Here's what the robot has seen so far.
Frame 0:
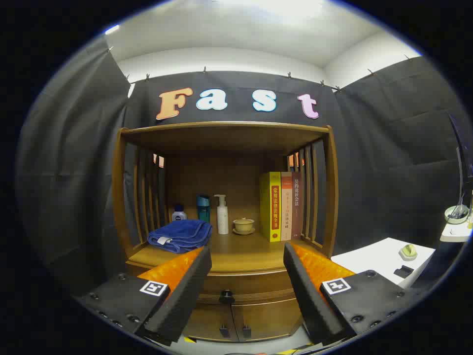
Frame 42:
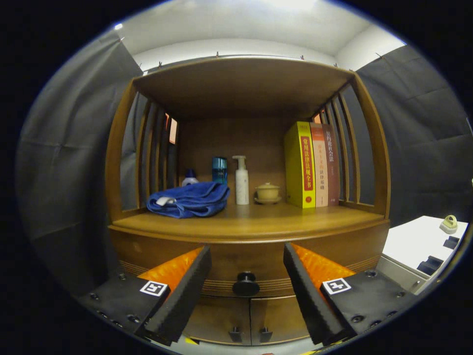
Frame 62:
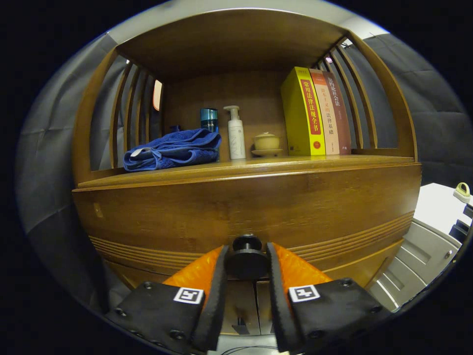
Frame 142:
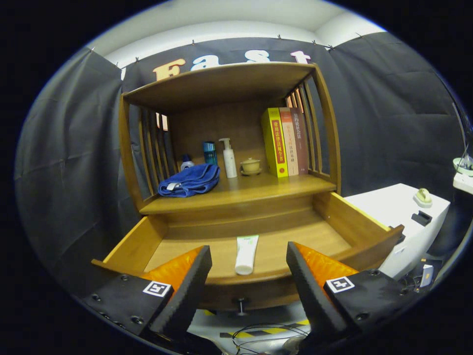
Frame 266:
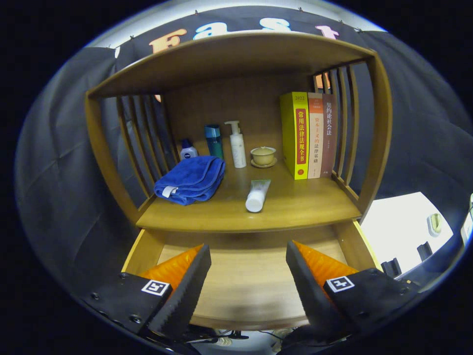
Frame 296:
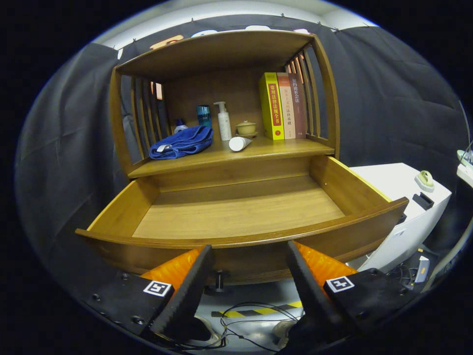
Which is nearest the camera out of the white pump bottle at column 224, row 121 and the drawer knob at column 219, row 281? The drawer knob.
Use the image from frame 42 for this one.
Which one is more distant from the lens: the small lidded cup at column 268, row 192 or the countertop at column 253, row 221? The small lidded cup.
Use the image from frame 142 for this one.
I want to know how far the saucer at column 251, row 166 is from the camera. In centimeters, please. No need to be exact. ~64 cm.
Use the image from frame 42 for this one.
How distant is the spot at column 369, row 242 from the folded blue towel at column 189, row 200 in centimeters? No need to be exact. ~39 cm.
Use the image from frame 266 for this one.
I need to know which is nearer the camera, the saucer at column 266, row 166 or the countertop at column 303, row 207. The countertop.
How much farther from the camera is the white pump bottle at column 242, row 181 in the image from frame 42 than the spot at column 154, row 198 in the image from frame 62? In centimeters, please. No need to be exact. 41 cm.
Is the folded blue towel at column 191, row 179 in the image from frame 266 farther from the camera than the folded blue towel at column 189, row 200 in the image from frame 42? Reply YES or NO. YES.
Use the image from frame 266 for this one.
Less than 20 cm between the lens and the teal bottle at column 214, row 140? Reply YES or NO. NO.
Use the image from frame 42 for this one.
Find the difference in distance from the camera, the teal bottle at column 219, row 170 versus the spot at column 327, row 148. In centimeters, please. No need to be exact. ~12 cm.
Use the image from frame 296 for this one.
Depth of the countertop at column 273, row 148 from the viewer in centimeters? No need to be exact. ~40 cm.
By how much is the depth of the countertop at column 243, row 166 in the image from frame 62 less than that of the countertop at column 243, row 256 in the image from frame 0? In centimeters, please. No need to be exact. 27 cm.
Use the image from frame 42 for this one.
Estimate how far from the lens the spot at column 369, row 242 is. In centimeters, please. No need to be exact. ~20 cm.
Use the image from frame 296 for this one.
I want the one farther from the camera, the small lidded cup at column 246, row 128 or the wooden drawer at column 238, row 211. The small lidded cup.
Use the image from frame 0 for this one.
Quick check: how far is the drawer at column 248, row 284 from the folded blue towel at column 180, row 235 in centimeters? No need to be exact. ~26 cm.
